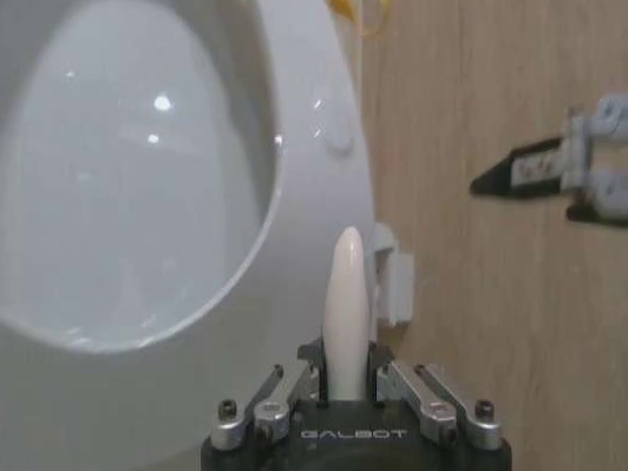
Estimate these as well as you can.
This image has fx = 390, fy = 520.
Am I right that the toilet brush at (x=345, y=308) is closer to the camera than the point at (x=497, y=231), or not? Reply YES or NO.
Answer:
YES.
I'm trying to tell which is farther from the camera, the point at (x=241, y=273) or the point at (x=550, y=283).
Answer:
point at (x=550, y=283)
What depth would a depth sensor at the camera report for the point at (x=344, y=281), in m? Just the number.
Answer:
0.181
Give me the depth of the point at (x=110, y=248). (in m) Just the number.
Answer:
0.284
